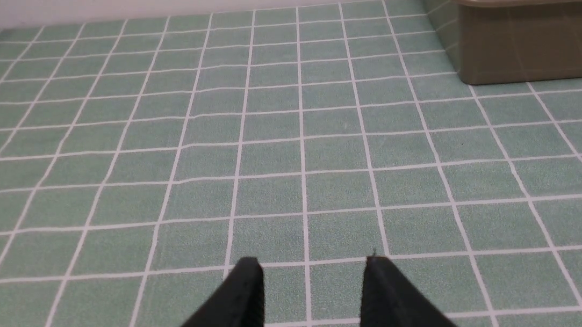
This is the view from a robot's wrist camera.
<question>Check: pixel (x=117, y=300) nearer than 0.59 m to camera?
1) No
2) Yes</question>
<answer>2) Yes</answer>
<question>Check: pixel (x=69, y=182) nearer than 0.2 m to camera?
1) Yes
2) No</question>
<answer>2) No</answer>
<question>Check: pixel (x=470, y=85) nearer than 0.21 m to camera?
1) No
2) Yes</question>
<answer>1) No</answer>
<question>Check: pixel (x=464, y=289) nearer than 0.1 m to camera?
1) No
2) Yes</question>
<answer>1) No</answer>
